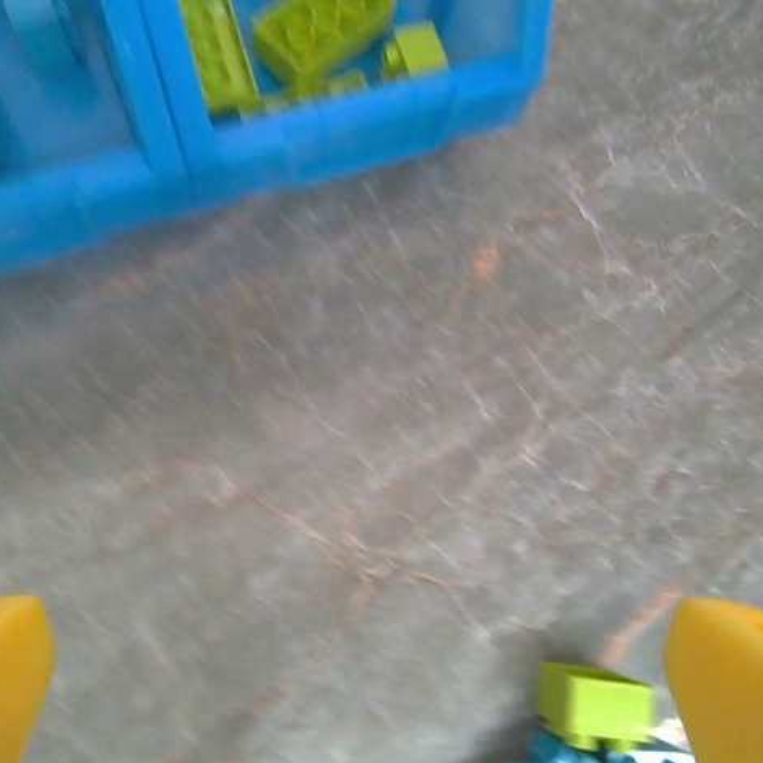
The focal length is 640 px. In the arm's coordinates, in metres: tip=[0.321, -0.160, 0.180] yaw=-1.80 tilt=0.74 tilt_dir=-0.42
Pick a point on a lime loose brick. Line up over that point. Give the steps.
Lime loose brick: at (596, 703)
Going straight down, the gripper lands at: (292, 590)
Error right in the picture ≈ 0.108 m
Error up in the picture ≈ -0.041 m
Picture right, in the arm's axes = (cos(yaw), sin(yaw)) = (cos(-1.80), sin(-1.80)) = (-0.227, -0.974)
Picture up, in the arm's axes = (-sin(yaw), cos(yaw)) = (0.974, -0.227)
Move = error right × picture right + error up × picture up = 0.108 × (-0.227, -0.974) + (-0.041) × (0.974, -0.227) = (-0.064, -0.096) m
Goal = tip + move = (0.321, -0.160) + (-0.064, -0.096) = (0.257, -0.256) m
Distance to move = √((-0.064)² + (-0.096)²) = 0.115 m
Lined up before moving (within 0.02 m)? 0.115 ≥ 0.02, so no
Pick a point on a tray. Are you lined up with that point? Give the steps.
Tray: at (325, 140)
Going straight down, the gripper lands at: (292, 590)
Error right in the picture ≈ 0.006 m
Error up in the picture ≈ 0.167 m
Picture right, in the arm's axes = (cos(yaw), sin(yaw)) = (cos(-1.80), sin(-1.80)) = (-0.227, -0.974)
Picture up, in the arm's axes = (-sin(yaw), cos(yaw)) = (0.974, -0.227)
Move = error right × picture right + error up × picture up = 0.006 × (-0.227, -0.974) + 0.167 × (0.974, -0.227) = (0.161, -0.044) m
Goal = tip + move = (0.321, -0.160) + (0.161, -0.044) = (0.482, -0.204) m
Distance to move = √(0.161² + (-0.044)²) = 0.167 m
Lined up (within 0.02 m)? 0.167 ≥ 0.02, so no
